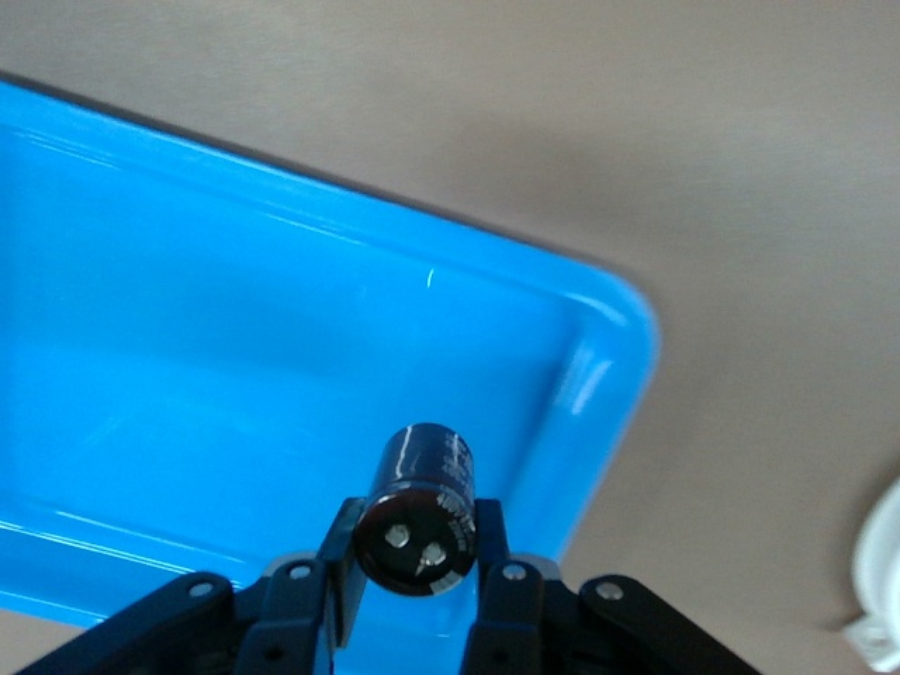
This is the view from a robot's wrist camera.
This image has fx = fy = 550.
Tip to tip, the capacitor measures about 5cm.
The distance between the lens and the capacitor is 13cm.
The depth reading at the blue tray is 26cm.
